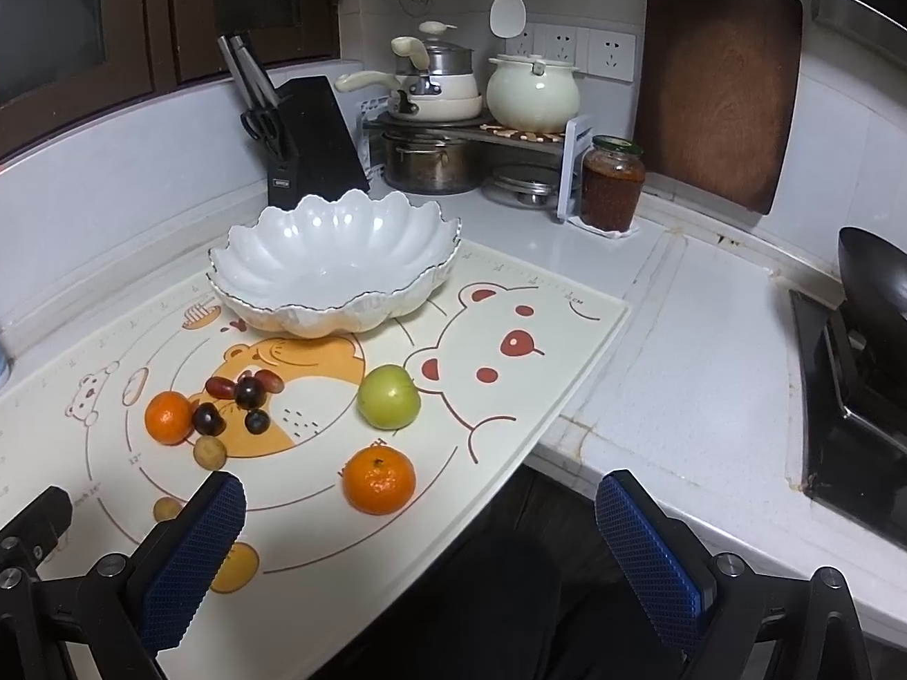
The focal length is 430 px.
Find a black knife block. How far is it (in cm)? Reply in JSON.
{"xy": [319, 162], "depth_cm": 61.0}
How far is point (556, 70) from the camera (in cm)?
54.1
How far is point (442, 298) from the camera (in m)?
0.472
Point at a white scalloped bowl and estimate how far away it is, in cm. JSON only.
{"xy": [319, 268], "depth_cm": 52.2}
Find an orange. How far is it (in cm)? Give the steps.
Location: (380, 479)
Opposite edges: (342, 479), (415, 479)
Apparent size = 415 - 342 = 73 px
Physical size ~ 4.8 cm
Depth = focal length * physical size / apparent size = 430 * 4.8 / 73 = 28.3 cm
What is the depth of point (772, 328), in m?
0.429
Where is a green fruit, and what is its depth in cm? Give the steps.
Location: (388, 399)
Opposite edges: (372, 371), (403, 427)
Apparent size = sqrt((403 - 372)**2 + (427 - 371)**2) = 64 px
Physical size ~ 4.8 cm
Depth = focal length * physical size / apparent size = 430 * 4.8 / 64 = 32.2 cm
